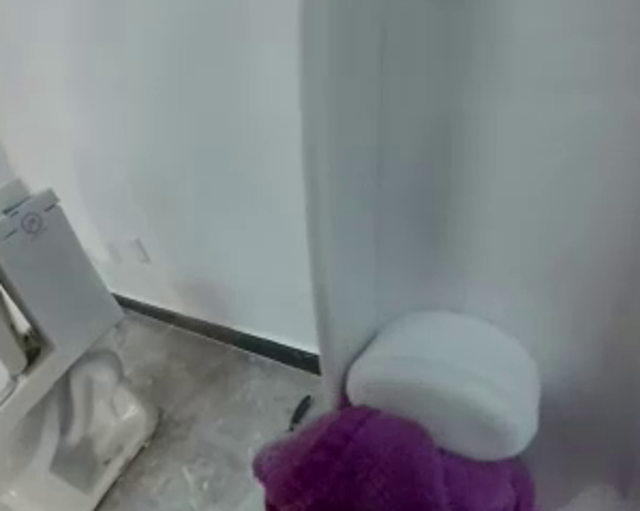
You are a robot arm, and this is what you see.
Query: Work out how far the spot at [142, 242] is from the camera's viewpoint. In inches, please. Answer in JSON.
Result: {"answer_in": 45.0}
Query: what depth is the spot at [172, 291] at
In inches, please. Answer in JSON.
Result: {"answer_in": 47.7}
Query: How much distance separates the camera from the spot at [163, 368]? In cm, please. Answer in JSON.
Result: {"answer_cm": 113.1}
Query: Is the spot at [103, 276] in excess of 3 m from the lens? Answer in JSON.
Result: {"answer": false}
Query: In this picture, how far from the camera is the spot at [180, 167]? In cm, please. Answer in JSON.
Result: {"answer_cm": 81.5}
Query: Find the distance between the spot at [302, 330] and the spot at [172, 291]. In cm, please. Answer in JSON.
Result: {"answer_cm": 62.0}
